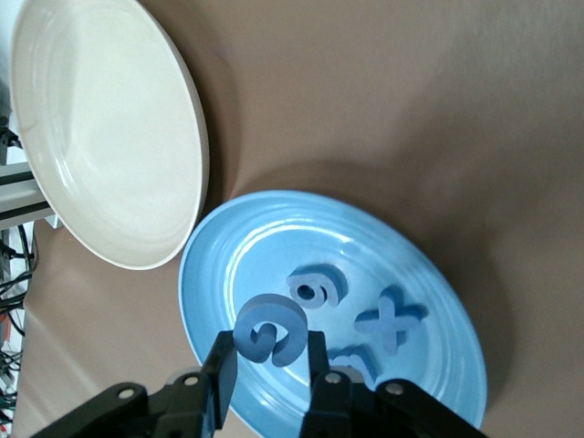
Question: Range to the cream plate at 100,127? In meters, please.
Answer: Roughly 0.272 meters from the viewpoint.

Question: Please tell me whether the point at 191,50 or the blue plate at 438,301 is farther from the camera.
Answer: Looks like the point at 191,50.

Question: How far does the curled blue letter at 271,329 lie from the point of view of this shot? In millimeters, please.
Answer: That's 155 millimeters.

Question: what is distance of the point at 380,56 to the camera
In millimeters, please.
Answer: Roughly 165 millimeters from the viewpoint.

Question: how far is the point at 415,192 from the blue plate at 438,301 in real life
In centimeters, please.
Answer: Estimated: 5.5 centimeters.

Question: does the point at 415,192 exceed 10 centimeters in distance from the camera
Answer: yep

